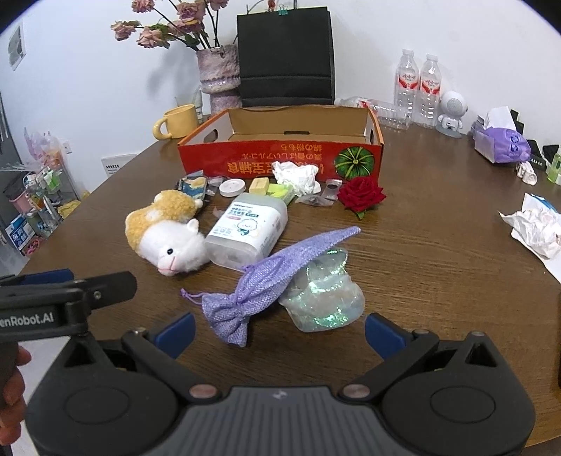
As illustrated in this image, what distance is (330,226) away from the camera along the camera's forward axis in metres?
0.32

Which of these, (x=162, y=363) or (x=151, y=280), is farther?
(x=151, y=280)

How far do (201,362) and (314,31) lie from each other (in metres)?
0.71

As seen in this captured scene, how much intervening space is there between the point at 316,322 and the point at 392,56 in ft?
2.49

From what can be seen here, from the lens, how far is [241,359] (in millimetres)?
211

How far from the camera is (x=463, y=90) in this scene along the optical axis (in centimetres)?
51.4

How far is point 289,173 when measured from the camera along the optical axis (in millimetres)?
365

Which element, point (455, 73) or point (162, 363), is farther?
point (455, 73)

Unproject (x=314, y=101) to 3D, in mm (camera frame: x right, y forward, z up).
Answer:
(89, 612, 406)

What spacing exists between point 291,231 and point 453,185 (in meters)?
0.32

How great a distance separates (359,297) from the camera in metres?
0.20

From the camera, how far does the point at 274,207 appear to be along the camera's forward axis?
0.930 ft

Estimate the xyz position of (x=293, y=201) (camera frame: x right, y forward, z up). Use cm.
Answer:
(1.7, 36.4, 7.4)

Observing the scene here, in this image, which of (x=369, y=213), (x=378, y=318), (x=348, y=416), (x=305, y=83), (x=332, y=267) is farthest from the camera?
(x=305, y=83)

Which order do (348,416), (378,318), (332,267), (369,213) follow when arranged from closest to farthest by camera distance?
(348,416) < (378,318) < (332,267) < (369,213)

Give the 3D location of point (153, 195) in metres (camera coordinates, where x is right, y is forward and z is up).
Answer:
(-0.232, 0.427, 0.106)

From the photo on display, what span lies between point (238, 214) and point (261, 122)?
15.10 inches

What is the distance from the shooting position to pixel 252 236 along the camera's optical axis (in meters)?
0.26

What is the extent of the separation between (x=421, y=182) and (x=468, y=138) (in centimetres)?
42.6

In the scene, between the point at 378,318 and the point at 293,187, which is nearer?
the point at 378,318

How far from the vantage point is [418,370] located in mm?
70

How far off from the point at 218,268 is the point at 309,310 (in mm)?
134

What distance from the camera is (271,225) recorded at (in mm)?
272
